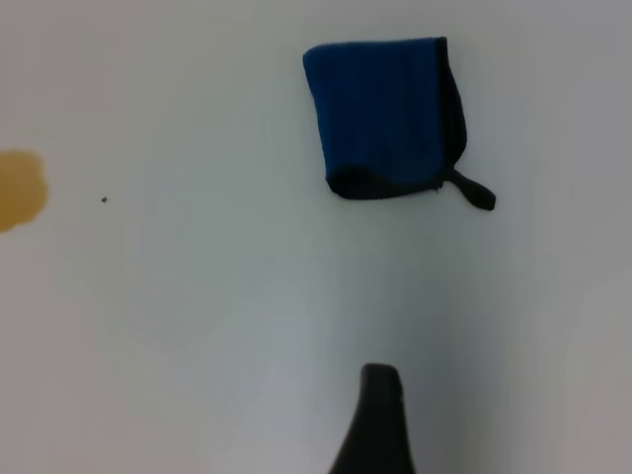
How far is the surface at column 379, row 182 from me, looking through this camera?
447 millimetres.

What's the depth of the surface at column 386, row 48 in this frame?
469 millimetres.

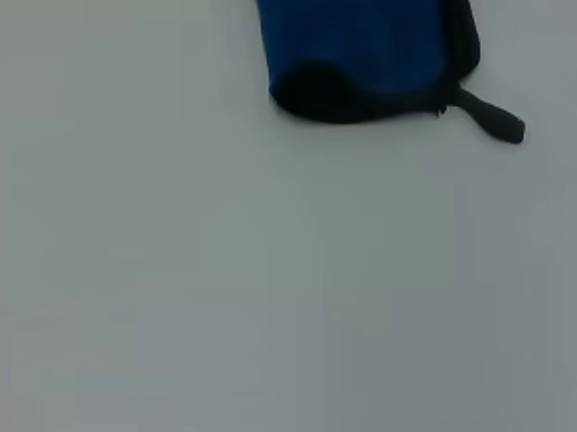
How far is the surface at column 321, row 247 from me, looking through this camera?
554 millimetres.

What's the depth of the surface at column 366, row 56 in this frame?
595 millimetres.

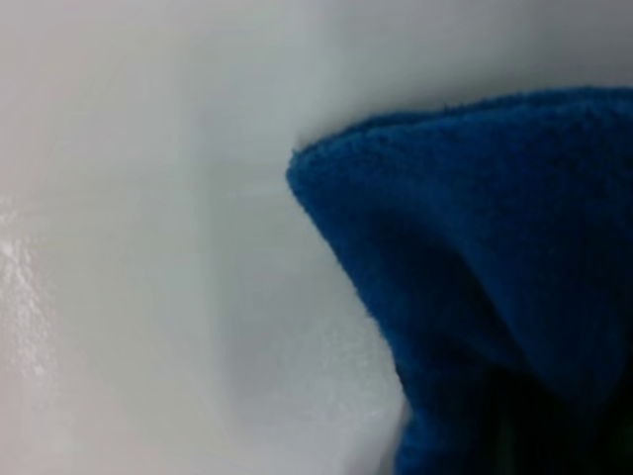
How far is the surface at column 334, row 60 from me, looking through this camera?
115 millimetres.

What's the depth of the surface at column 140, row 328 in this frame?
137 millimetres.

